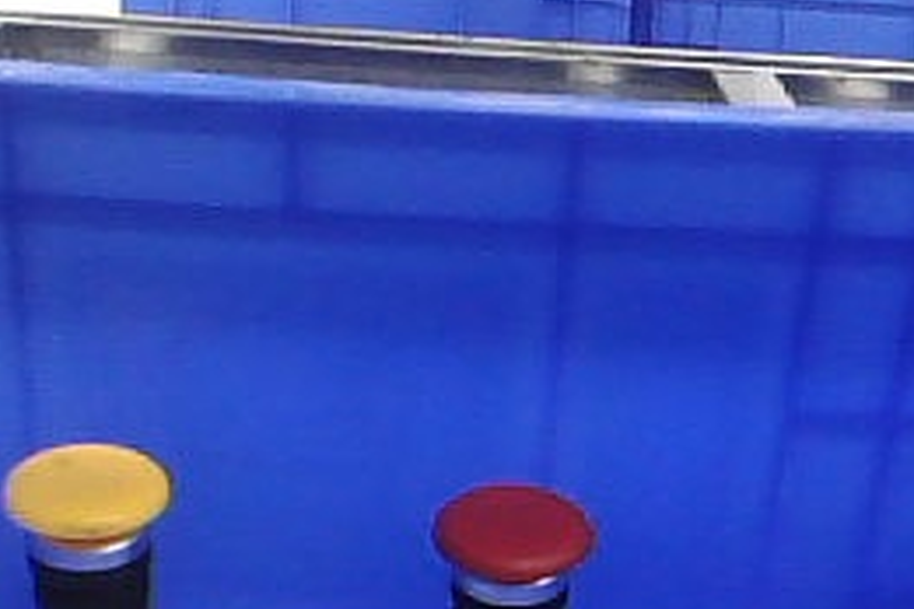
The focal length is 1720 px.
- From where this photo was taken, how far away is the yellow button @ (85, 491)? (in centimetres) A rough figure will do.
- 41 centimetres
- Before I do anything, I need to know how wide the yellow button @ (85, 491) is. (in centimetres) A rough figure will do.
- 4 centimetres
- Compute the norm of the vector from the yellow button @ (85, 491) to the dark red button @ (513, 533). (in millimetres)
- 101 millimetres
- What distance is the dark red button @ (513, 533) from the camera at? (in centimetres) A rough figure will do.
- 41 centimetres
